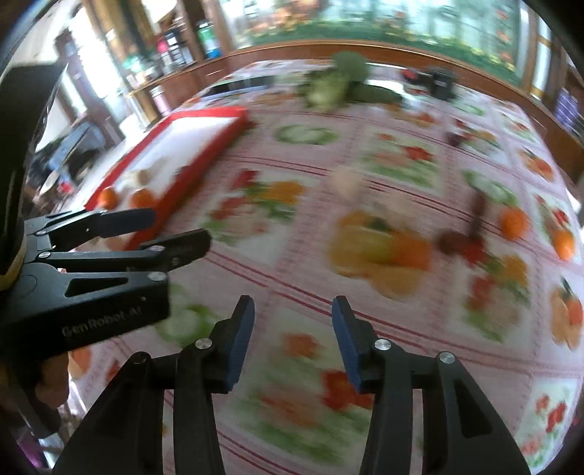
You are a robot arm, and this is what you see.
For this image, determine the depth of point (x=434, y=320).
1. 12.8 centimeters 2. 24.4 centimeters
1. 12.8 centimeters
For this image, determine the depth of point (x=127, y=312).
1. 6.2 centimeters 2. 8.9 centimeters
1. 6.2 centimeters
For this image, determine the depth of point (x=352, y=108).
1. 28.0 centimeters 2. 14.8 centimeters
1. 28.0 centimeters
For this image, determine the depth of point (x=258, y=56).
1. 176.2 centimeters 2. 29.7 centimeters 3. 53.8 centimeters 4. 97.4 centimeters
4. 97.4 centimeters
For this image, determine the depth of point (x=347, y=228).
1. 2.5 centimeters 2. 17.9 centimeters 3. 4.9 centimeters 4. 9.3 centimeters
2. 17.9 centimeters
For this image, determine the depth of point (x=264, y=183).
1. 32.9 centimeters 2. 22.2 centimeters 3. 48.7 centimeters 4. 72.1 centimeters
2. 22.2 centimeters
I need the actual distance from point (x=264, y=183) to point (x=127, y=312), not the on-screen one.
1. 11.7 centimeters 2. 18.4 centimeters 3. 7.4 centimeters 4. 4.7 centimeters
2. 18.4 centimeters
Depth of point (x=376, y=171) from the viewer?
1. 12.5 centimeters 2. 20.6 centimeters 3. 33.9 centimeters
2. 20.6 centimeters
